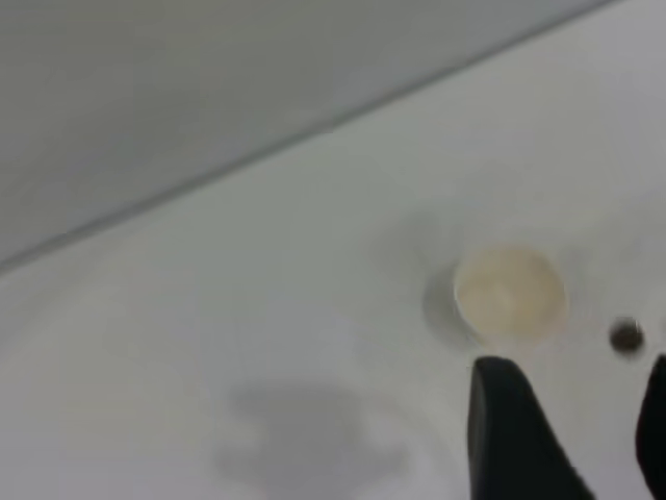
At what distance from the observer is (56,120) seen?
529 millimetres

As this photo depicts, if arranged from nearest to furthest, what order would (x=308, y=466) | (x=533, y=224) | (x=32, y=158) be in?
(x=32, y=158)
(x=308, y=466)
(x=533, y=224)

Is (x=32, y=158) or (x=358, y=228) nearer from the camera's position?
(x=32, y=158)

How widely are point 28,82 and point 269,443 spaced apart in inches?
14.66

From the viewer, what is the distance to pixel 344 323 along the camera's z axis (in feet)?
2.080

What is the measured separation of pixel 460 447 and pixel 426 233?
0.210 metres

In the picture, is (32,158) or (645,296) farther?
(645,296)

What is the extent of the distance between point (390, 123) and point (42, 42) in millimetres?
350

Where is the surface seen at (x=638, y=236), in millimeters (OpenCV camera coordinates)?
(298, -21, 643)

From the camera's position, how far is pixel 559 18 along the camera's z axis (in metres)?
0.744

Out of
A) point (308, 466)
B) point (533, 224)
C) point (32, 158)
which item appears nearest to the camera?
point (32, 158)

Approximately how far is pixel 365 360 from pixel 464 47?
1.192 feet

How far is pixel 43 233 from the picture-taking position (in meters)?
0.654

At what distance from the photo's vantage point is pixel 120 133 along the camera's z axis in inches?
22.78

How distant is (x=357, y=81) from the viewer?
2.214 ft

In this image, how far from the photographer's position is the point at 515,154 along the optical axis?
0.669 meters

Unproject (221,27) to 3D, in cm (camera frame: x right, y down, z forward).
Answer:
(-9.7, -18.7, 52.2)

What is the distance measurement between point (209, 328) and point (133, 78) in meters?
0.247

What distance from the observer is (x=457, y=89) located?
689 mm

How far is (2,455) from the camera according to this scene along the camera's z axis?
24.27 inches

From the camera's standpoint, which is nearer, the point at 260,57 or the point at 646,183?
the point at 260,57

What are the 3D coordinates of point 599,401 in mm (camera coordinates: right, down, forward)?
(245, 136, 607)

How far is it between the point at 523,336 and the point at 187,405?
0.333m
